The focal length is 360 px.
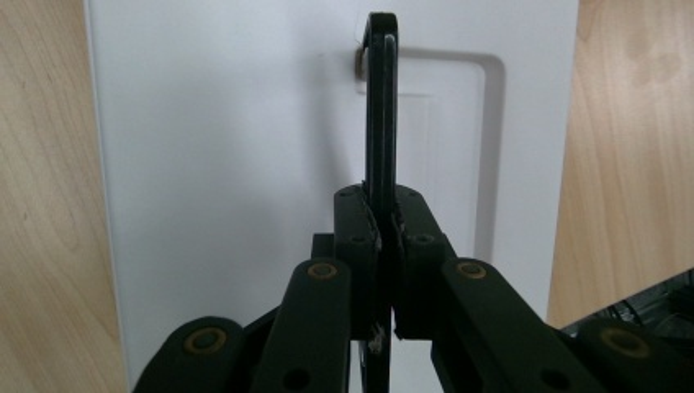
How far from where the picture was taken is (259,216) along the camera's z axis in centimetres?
18.0

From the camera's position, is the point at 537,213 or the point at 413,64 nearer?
the point at 413,64

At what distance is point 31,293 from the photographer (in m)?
0.162

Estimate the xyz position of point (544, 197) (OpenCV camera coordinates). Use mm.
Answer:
(117, 1, 209)

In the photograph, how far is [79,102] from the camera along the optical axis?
156mm

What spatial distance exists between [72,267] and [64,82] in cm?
8.4

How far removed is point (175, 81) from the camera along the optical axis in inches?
6.40

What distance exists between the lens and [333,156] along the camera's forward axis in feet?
0.600

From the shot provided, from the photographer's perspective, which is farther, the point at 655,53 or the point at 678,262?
the point at 678,262

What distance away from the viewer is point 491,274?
0.073m

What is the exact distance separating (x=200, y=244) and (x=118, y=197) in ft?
0.139

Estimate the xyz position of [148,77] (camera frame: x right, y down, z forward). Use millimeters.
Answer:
(-90, -53, 160)

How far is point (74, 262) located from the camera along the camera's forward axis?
0.164m

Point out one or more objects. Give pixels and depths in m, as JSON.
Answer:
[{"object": "thin black handle", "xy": [380, 107], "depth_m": 0.090}, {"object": "white lid", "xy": [238, 148], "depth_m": 0.173}, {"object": "wooden worktop", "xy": [41, 197], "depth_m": 0.158}]

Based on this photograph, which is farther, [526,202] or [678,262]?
[678,262]

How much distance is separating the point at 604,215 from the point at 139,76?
0.271 metres

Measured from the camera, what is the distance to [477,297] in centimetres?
6.6

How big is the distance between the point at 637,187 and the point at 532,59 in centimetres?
11.1
